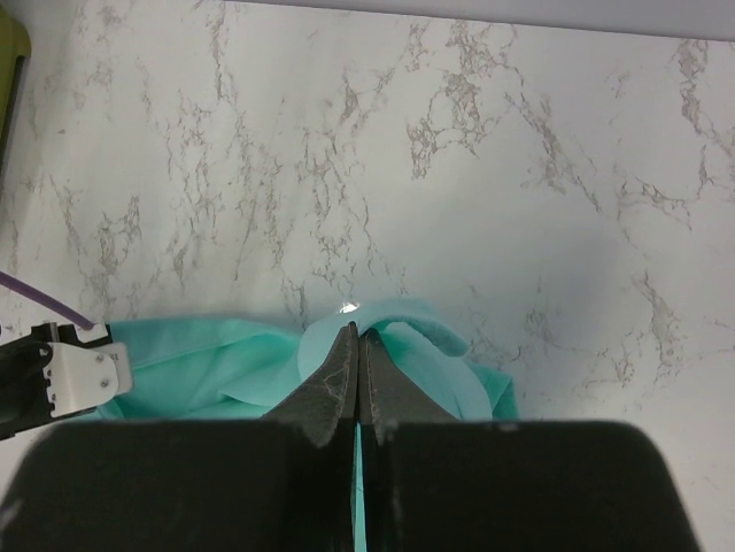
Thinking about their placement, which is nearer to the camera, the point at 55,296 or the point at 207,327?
the point at 207,327

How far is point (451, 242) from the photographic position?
36.8 centimetres

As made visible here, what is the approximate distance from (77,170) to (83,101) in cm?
8.3

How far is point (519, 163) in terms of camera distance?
35.3 centimetres

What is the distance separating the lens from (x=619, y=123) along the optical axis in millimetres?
330

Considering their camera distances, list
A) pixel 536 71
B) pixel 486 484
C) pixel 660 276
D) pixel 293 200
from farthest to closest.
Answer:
pixel 293 200 > pixel 536 71 > pixel 660 276 > pixel 486 484

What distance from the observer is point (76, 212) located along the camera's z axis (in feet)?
1.706

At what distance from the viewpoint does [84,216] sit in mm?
514

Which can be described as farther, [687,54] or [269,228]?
[269,228]

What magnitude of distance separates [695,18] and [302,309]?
36.7 cm

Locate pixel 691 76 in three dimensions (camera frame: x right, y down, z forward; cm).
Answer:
(23.2, -14.2, 31.5)

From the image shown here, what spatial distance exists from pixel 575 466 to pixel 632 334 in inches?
13.35

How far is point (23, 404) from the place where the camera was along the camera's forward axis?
358 mm

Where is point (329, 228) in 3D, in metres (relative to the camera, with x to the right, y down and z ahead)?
(-0.033, -0.044, 0.407)

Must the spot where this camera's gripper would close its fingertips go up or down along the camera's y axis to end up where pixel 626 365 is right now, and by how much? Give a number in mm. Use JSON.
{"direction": "down", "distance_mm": 43}

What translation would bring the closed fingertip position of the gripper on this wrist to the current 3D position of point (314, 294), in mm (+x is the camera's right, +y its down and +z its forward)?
(-45, -4, 259)

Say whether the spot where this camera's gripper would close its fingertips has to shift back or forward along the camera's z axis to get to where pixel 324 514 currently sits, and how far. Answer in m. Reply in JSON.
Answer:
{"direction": "back", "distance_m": 0.093}

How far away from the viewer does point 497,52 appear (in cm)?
36.3

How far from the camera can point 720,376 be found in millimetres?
301

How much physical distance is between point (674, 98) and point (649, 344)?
177 mm

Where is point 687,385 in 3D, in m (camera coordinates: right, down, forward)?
(0.222, 0.075, 0.307)

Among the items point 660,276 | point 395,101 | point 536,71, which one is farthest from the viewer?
point 395,101

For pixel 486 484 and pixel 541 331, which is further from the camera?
pixel 541 331

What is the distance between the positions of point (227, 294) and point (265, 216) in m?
0.086

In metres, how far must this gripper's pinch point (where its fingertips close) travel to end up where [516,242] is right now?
0.239

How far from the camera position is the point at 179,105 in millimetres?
475

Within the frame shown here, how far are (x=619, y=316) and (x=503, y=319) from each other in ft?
0.266
